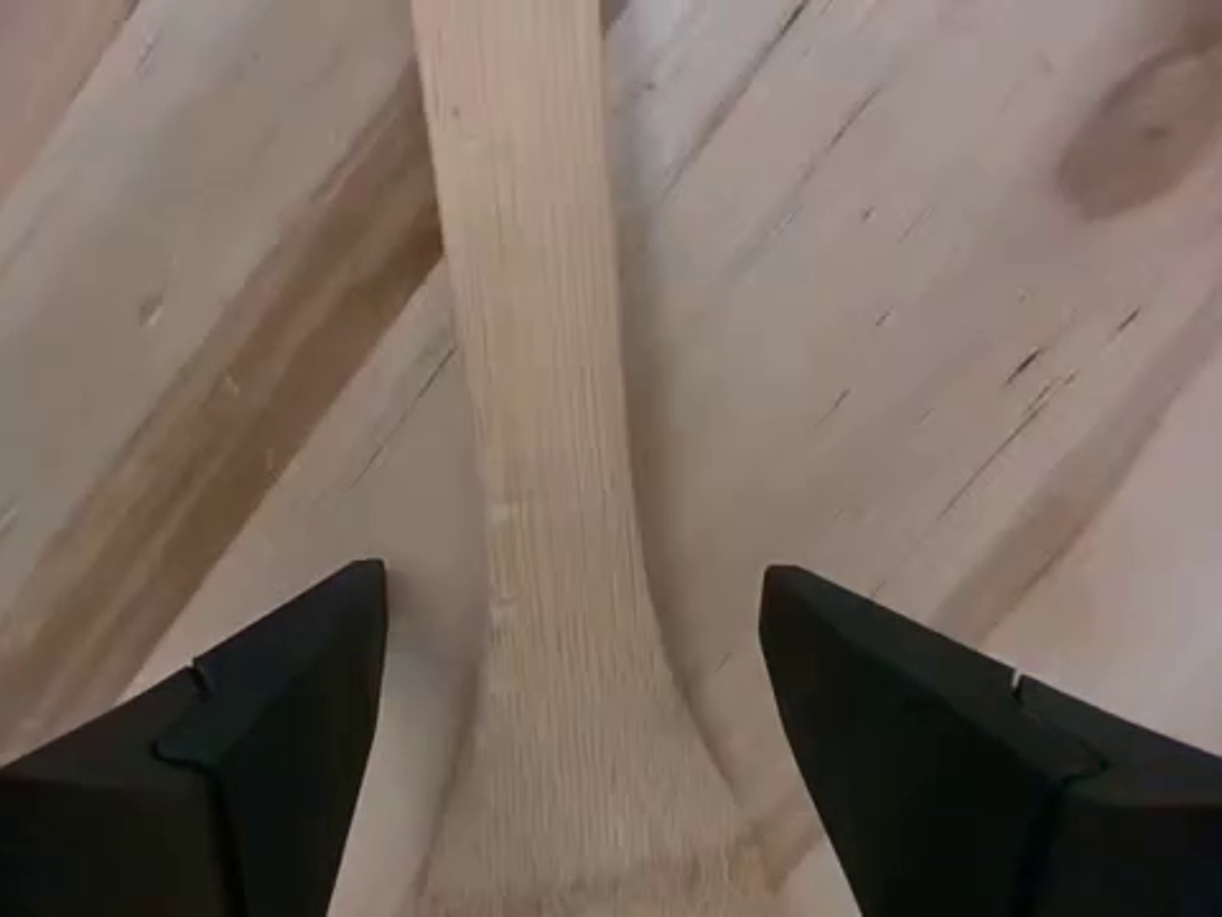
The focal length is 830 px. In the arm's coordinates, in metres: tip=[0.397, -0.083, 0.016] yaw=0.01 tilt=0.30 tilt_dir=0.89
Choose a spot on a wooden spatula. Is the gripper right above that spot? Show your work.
Wooden spatula: pixel (540, 436)
Going straight down, the gripper lands at: (570, 609)
Gap right in the image ≈ -0.006 m
Gap up in the image ≈ 0.023 m
Image right, in the arm's axes = (cos(yaw), sin(yaw)) = (cos(0.01), sin(0.01)) = (1.000, 0.010)
Image up, in the arm's axes = (-sin(yaw), cos(yaw)) = (-0.010, 1.000)
Move = gap right × image right + gap up × image up = -0.006 × (1.000, 0.010) + 0.023 × (-0.010, 1.000) = (-0.006, 0.023) m
New position = tip + move = (0.397, -0.083) + (-0.006, 0.023) = (0.391, -0.060) m
Length of the move = √((-0.006)² + 0.023²) = 0.024 m
Lined up (within 0.02 m)? 0.024 ≥ 0.02, so no
